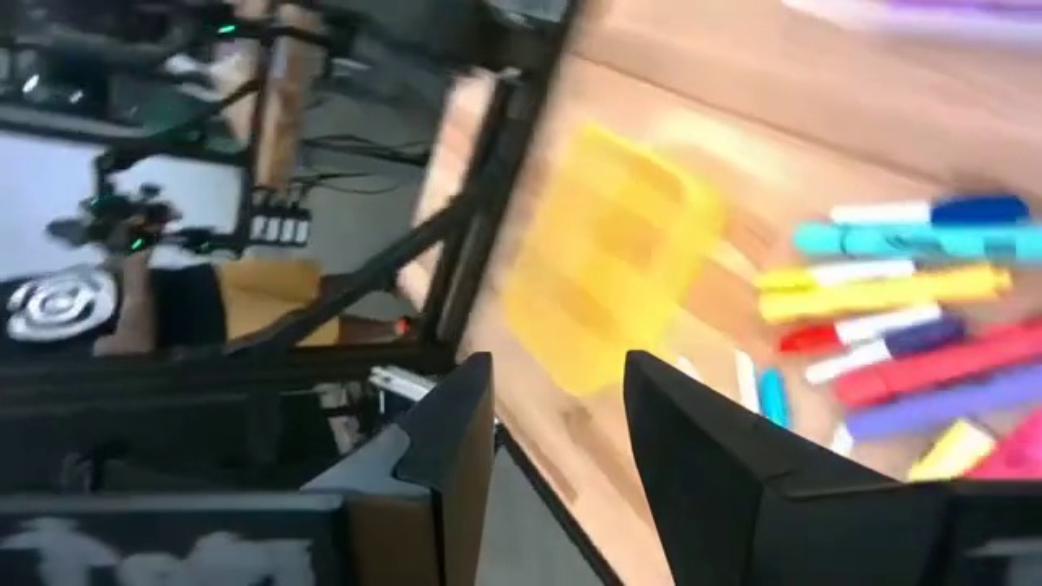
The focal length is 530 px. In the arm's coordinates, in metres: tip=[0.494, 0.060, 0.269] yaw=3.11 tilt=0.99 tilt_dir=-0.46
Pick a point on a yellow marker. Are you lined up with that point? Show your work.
Yellow marker: at (971, 284)
Where the gripper would land if it went straight down: (975, 324)
Error right in the image ≈ 0.001 m
Error up in the image ≈ 0.020 m
Image right, in the arm's axes = (cos(yaw), sin(yaw)) = (cos(3.11), sin(3.11)) = (-1.000, 0.032)
Image up, in the arm's axes = (-sin(yaw), cos(yaw)) = (-0.032, -1.000)
Move = error right × image right + error up × image up = 0.001 × (-1.000, 0.032) + 0.020 × (-0.032, -1.000) = (-0.002, -0.020) m
New position = tip + move = (0.494, 0.060) + (-0.002, -0.020) = (0.492, 0.040) m
Length of the move = √((-0.002)² + (-0.020)²) = 0.02010 m
Lined up (within 0.02 m)? 0.02010 ≥ 0.02, so no
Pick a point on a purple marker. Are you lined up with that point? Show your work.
Purple marker: at (932, 334)
Where the gripper would land if it went straight down: (975, 324)
Error right in the image ≈ -0.015 m
Error up in the image ≈ -0.006 m
Image right, in the arm's axes = (cos(yaw), sin(yaw)) = (cos(3.11), sin(3.11)) = (-1.000, 0.032)
Image up, in the arm's axes = (-sin(yaw), cos(yaw)) = (-0.032, -1.000)
Move = error right × image right + error up × image up = -0.015 × (-1.000, 0.032) + (-0.006) × (-0.032, -1.000) = (0.015, 0.006) m
New position = tip + move = (0.494, 0.060) + (0.015, 0.006) = (0.509, 0.066) m
Length of the move = √(0.015² + 0.006²) = 0.016 m
Lined up (within 0.02 m)? 0.016 < 0.02, so yes
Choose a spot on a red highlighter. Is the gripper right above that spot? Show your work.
Red highlighter: at (1003, 347)
Where the gripper would land if it went straight down: (975, 324)
Error right in the image ≈ 0.014 m
Error up in the image ≈ -0.010 m
Image right, in the arm's axes = (cos(yaw), sin(yaw)) = (cos(3.11), sin(3.11)) = (-1.000, 0.032)
Image up, in the arm's axes = (-sin(yaw), cos(yaw)) = (-0.032, -1.000)
Move = error right × image right + error up × image up = 0.014 × (-1.000, 0.032) + (-0.010) × (-0.032, -1.000) = (-0.014, 0.010) m
New position = tip + move = (0.494, 0.060) + (-0.014, 0.010) = (0.480, 0.070) m
Length of the move = √((-0.014)² + 0.010²) = 0.017 m
Lined up (within 0.02 m)? 0.017 < 0.02, so yes
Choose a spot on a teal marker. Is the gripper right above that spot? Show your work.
Teal marker: at (772, 381)
Where the gripper would land if it went straight down: (975, 324)
Error right in the image ≈ -0.102 m
Error up in the image ≈ -0.043 m
Image right, in the arm's axes = (cos(yaw), sin(yaw)) = (cos(3.11), sin(3.11)) = (-1.000, 0.032)
Image up, in the arm's axes = (-sin(yaw), cos(yaw)) = (-0.032, -1.000)
Move = error right × image right + error up × image up = -0.102 × (-1.000, 0.032) + (-0.043) × (-0.032, -1.000) = (0.103, 0.040) m
New position = tip + move = (0.494, 0.060) + (0.103, 0.040) = (0.597, 0.100) m
Length of the move = √(0.103² + 0.040²) = 0.110 m
Lined up (within 0.02 m)? 0.110 ≥ 0.02, so no
